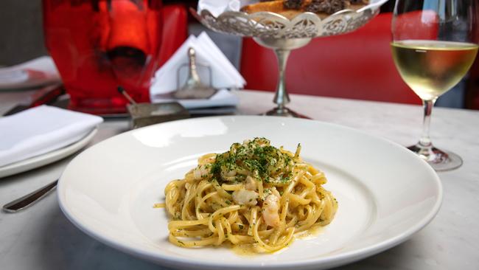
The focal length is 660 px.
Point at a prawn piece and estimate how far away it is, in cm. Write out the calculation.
Location: (271, 210)
Edges: (271, 194), (272, 226)
Span in the image = √((272 - 271)² + (226 - 194)²) = 32 px
Real span ≈ 2.3 cm
Depth = focal length × real span / span in the image = 660 × 2.3 / 32 = 47.4 cm
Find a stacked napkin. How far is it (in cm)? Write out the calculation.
Location: (203, 57)
Edges: (155, 77), (238, 72)
Span in the image = √((238 - 155)² + (77 - 72)²) = 83 px
Real span ≈ 10.2 cm
Depth = focal length × real span / span in the image = 660 × 10.2 / 83 = 81.1 cm
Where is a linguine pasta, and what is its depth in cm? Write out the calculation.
Location: (248, 198)
Edges: (166, 207), (328, 191)
Span in the image = √((328 - 166)² + (207 - 191)²) = 163 px
Real span ≈ 12.1 cm
Depth = focal length × real span / span in the image = 660 × 12.1 / 163 = 49.0 cm
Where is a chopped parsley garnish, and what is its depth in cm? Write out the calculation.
Location: (253, 162)
Edges: (211, 164), (295, 162)
Span in the image = √((295 - 211)² + (164 - 162)²) = 84 px
Real span ≈ 6.4 cm
Depth = focal length × real span / span in the image = 660 × 6.4 / 84 = 50.3 cm
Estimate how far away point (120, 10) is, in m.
0.686
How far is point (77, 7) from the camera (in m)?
0.680
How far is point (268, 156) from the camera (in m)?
0.506
